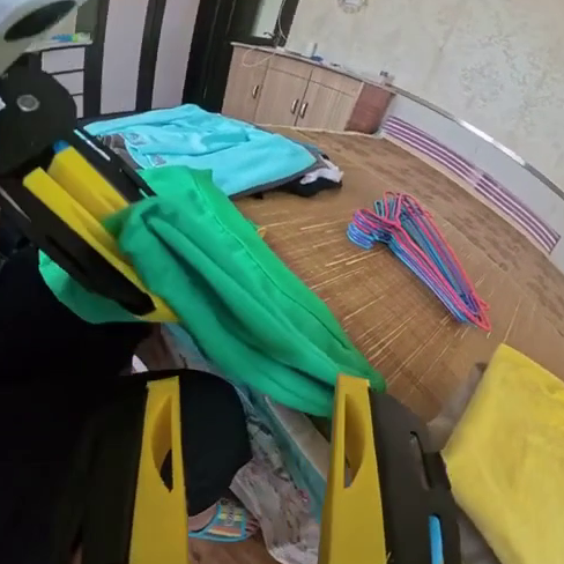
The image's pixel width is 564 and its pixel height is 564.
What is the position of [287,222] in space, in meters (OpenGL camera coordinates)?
(0.011, 0.116, -0.639)

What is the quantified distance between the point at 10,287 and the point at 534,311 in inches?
47.38

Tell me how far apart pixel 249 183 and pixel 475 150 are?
5.379ft

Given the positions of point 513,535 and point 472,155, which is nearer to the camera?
point 513,535

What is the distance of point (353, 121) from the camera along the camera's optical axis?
71.35 inches

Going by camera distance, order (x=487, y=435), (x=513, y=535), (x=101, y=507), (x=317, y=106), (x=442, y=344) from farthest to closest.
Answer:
1. (x=317, y=106)
2. (x=442, y=344)
3. (x=487, y=435)
4. (x=513, y=535)
5. (x=101, y=507)

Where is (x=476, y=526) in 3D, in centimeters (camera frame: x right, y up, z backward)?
(11.3, -12.2, -12.4)

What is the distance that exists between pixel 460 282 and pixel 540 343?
360 millimetres

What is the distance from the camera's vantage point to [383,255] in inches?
26.29

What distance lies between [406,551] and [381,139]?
2171 mm

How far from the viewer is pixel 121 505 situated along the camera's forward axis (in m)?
0.056

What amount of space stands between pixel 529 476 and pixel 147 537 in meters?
0.224

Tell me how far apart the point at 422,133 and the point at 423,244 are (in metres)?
1.446

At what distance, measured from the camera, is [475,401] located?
0.203 metres

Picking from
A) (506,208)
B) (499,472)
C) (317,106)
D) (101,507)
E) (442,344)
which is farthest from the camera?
(317,106)

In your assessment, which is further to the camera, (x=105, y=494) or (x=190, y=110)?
(x=190, y=110)

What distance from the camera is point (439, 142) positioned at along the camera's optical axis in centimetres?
178.3

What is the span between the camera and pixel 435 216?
3.433ft

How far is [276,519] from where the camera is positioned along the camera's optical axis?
1.264 feet

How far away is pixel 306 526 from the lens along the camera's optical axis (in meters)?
0.314

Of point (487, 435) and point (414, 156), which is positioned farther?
point (414, 156)

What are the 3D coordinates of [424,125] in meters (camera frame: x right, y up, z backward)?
(0.843, 0.985, -1.822)

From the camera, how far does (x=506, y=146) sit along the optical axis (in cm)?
154.4
